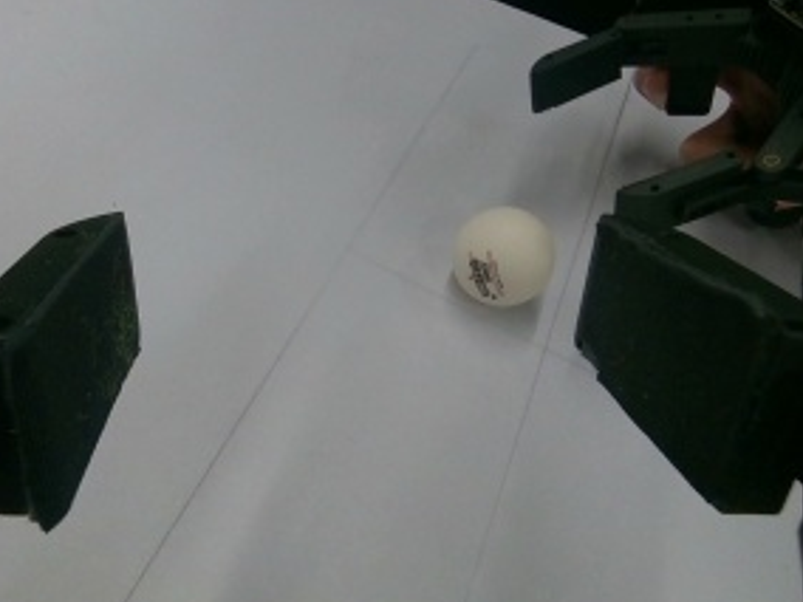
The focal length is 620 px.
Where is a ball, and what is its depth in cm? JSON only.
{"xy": [504, 255], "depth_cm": 23.2}
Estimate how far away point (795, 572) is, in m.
0.214
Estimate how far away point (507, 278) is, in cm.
23.3
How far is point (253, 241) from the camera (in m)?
0.259
